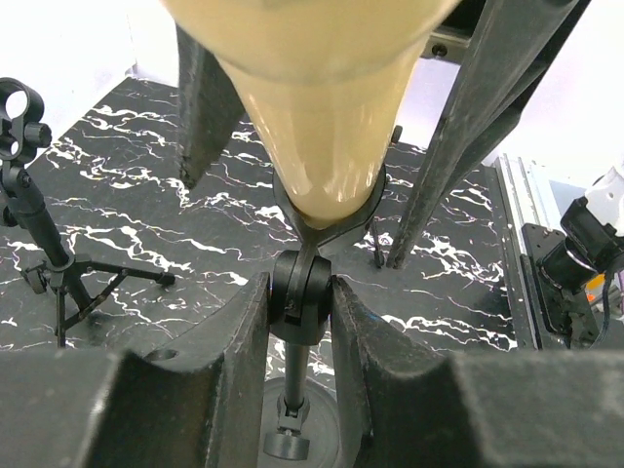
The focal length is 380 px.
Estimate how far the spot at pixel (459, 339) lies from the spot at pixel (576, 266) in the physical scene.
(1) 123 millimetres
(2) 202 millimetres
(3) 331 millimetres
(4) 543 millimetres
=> (2)
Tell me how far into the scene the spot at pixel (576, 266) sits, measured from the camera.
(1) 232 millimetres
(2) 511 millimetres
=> (2)
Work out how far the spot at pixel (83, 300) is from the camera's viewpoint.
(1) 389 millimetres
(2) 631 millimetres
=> (1)
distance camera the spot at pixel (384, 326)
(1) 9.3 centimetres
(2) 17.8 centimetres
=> (1)
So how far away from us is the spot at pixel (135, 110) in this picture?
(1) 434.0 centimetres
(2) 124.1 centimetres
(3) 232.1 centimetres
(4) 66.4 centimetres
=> (4)
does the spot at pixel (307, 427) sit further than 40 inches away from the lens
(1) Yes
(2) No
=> (2)
